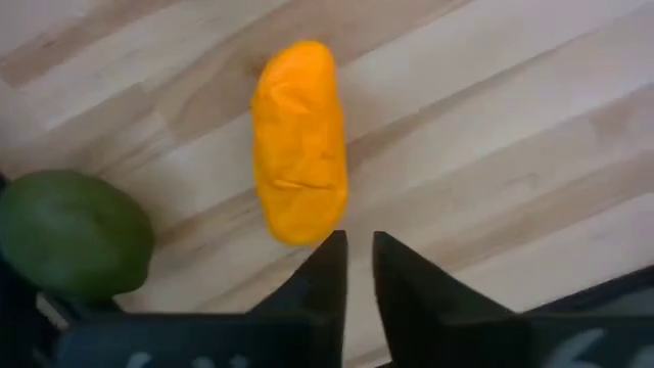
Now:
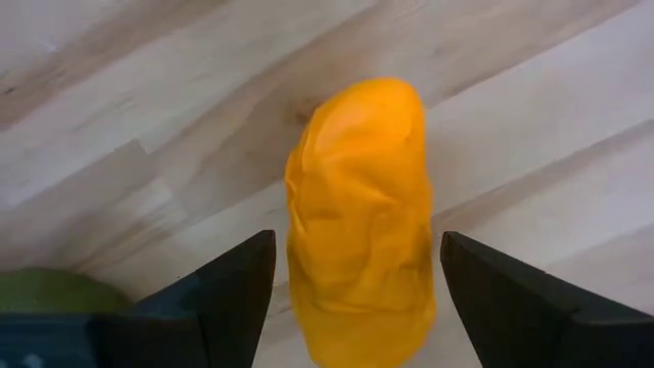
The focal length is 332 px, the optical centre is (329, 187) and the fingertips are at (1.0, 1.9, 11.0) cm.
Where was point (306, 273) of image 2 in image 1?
[262, 164]
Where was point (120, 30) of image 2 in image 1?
[129, 3]
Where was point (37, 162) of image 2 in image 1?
[68, 96]
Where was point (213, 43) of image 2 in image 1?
[194, 16]
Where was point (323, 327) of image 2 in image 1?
[274, 199]
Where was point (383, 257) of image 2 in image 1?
[309, 149]
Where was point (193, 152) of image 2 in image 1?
[181, 92]
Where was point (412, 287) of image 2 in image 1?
[329, 172]
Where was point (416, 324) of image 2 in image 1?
[334, 199]
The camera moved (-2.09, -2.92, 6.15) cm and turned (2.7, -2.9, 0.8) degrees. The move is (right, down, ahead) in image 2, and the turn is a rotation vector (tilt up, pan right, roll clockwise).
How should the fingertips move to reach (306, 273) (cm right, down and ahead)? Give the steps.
Same point in image 1: (262, 164)
Lens distortion: small
With the camera's turn undone = (262, 164) rotated by (-2.7, 2.9, -0.8) degrees = (279, 181)
Shift in y = 181 − 273 = -92 px
Pixels from centre = 181 − 187 = -6 px
Depth = (focal length × move down − pixels from centre × move ahead) / shift = (332 × (-2.92) − (-6) × 6.15) / (-92) = (-969.44 − (-36.9)) / (-92) = -932.54 / (-92) = 10.1 cm
Right of the camera = (x − centre x) × depth / focal length = (306 − 329) × 10.1 / 332 = -0.7 cm
Down from the camera = (y − centre y) × depth / focal length = (273 − 187) × 10.1 / 332 = 2.6 cm
Offset = (right, down, depth) − fingertips = (-0.7, 2.6, 10.1) − (1.0, 1.9, 11.0) = (-1.7, 0.7, -0.9) cm
If I closed now, would that point be between the fingertips? yes
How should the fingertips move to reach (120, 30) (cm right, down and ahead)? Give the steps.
Same point in image 1: (129, 3)
Lens distortion: small
With the camera's turn undone = (129, 3) rotated by (-2.7, 2.9, -0.8) degrees = (153, 30)
Shift in x = 153 − 120 = 33 px
Pixels from centre = 153 − 329 = -176 px
Depth = (focal length × move right − pixels from centre × move ahead) / shift = (332 × (-2.09) − (-176) × 6.15) / 33 = (-693.88 − (-1082.4)) / 33 = 388.52 / 33 = 11.8 cm
Right of the camera ≈ -7.6 cm
Down from the camera ≈ -5.6 cm
Offset = (right, down, depth) − fingertips = (-7.6, -5.6, 11.8) − (1.0, 1.9, 11.0) = (-8.6, -7.5, 0.8) cm
If I closed now, would that point be between the fingertips? no
